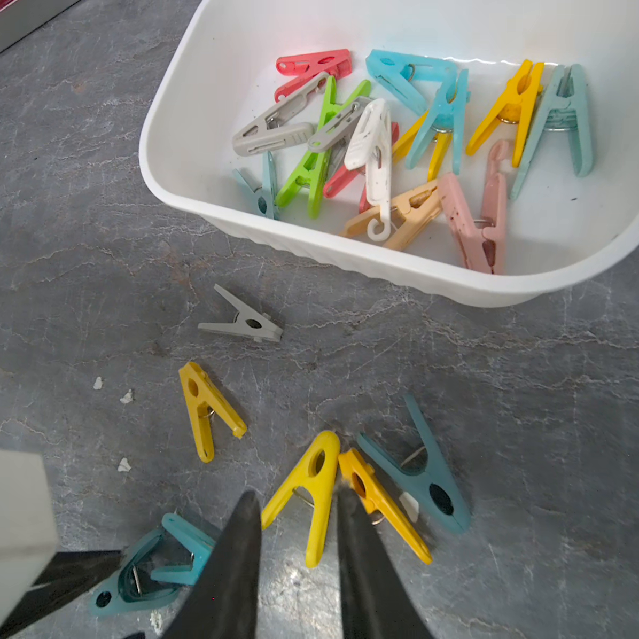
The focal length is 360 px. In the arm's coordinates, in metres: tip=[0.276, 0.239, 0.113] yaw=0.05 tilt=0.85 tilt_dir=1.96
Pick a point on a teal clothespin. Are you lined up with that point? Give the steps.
Teal clothespin: at (431, 484)
Where the gripper would land if lowered vertically: (359, 481)
Error right in the picture ≈ 0.032 m
Error up in the picture ≈ -0.001 m
Picture right, in the arm's axes = (cos(yaw), sin(yaw)) = (cos(0.05), sin(0.05)) = (0.999, 0.050)
Picture up, in the arm's axes = (-sin(yaw), cos(yaw)) = (-0.050, 0.999)
Move = error right × picture right + error up × picture up = 0.032 × (0.999, 0.050) + (-0.001) × (-0.050, 0.999) = (0.032, 0.001) m
Target = tip + move = (0.276, 0.239) + (0.032, 0.001) = (0.308, 0.240) m
Distance to move = √(0.032² + 0.001²) = 0.032 m
Lined up (within 0.02 m)? 0.032 ≥ 0.02, so no
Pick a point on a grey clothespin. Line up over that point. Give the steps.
Grey clothespin: at (253, 326)
Where the gripper would land if lowered vertically: (359, 481)
Error right in the picture ≈ -0.063 m
Error up in the picture ≈ 0.080 m
Picture right, in the arm's axes = (cos(yaw), sin(yaw)) = (cos(0.05), sin(0.05)) = (0.999, 0.050)
Picture up, in the arm's axes = (-sin(yaw), cos(yaw)) = (-0.050, 0.999)
Move = error right × picture right + error up × picture up = -0.063 × (0.999, 0.050) + 0.080 × (-0.050, 0.999) = (-0.067, 0.077) m
Target = tip + move = (0.276, 0.239) + (-0.067, 0.077) = (0.209, 0.316) m
Distance to move = √((-0.067)² + 0.077²) = 0.102 m
Lined up already (within 0.02 m)? 0.102 ≥ 0.02, so no
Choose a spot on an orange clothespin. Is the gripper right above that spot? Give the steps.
Orange clothespin: at (513, 108)
Where the gripper would land if lowered vertically: (359, 481)
Error right in the picture ≈ 0.094 m
Error up in the picture ≈ 0.178 m
Picture right, in the arm's axes = (cos(yaw), sin(yaw)) = (cos(0.05), sin(0.05)) = (0.999, 0.050)
Picture up, in the arm's axes = (-sin(yaw), cos(yaw)) = (-0.050, 0.999)
Move = error right × picture right + error up × picture up = 0.094 × (0.999, 0.050) + 0.178 × (-0.050, 0.999) = (0.085, 0.183) m
Target = tip + move = (0.276, 0.239) + (0.085, 0.183) = (0.361, 0.422) m
Distance to move = √(0.085² + 0.183²) = 0.202 m
Lined up (within 0.02 m)? 0.202 ≥ 0.02, so no
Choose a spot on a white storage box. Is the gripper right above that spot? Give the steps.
White storage box: at (638, 43)
Where the gripper would land if lowered vertically: (359, 481)
Error right in the picture ≈ 0.139 m
Error up in the picture ≈ 0.175 m
Picture right, in the arm's axes = (cos(yaw), sin(yaw)) = (cos(0.05), sin(0.05)) = (0.999, 0.050)
Picture up, in the arm's axes = (-sin(yaw), cos(yaw)) = (-0.050, 0.999)
Move = error right × picture right + error up × picture up = 0.139 × (0.999, 0.050) + 0.175 × (-0.050, 0.999) = (0.130, 0.182) m
Target = tip + move = (0.276, 0.239) + (0.130, 0.182) = (0.406, 0.421) m
Distance to move = √(0.130² + 0.182²) = 0.224 m
Lined up (within 0.02 m)? 0.224 ≥ 0.02, so no
